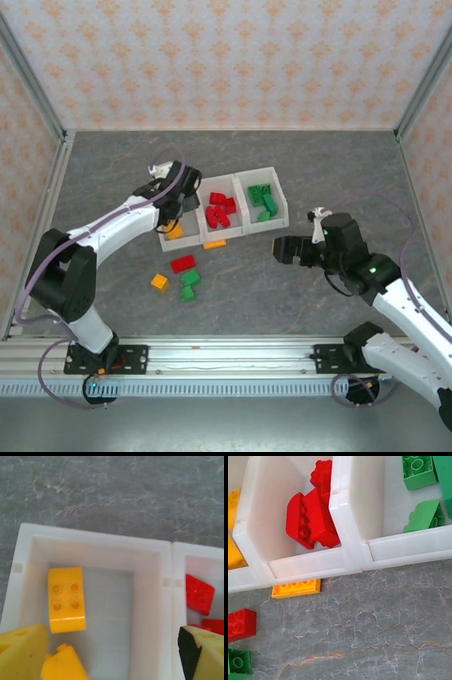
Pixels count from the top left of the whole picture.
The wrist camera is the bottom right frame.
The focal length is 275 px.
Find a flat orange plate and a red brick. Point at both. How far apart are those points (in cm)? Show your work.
Flat orange plate: at (296, 588), depth: about 31.5 cm
Red brick: at (231, 625), depth: about 33.8 cm
Offset in the image plane: about 9.8 cm
Depth offset = 33.8 - 31.5 = 2.3 cm
Distance = sqrt(offset in the image plane^2 + depth offset^2) = sqrt(9.8^2 + 2.3^2) = 10.1 cm
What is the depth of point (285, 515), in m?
0.33
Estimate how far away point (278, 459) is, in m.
0.32
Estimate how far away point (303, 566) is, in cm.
28.7
